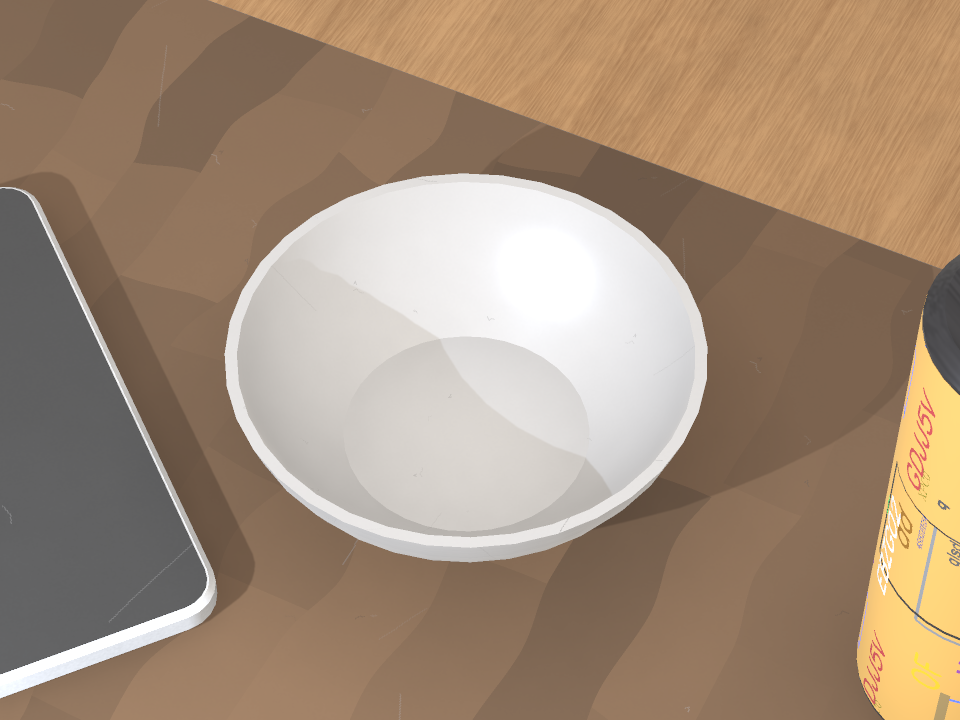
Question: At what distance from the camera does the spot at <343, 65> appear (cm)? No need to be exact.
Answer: 80 cm

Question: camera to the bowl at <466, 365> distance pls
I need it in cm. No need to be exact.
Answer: 72 cm

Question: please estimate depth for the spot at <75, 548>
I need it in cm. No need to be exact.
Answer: 68 cm

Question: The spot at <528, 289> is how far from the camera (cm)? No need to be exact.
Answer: 73 cm

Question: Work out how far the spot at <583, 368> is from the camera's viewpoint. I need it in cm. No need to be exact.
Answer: 72 cm

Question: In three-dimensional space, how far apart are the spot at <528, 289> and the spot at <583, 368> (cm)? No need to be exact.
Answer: 3 cm

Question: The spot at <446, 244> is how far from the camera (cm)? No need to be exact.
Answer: 73 cm

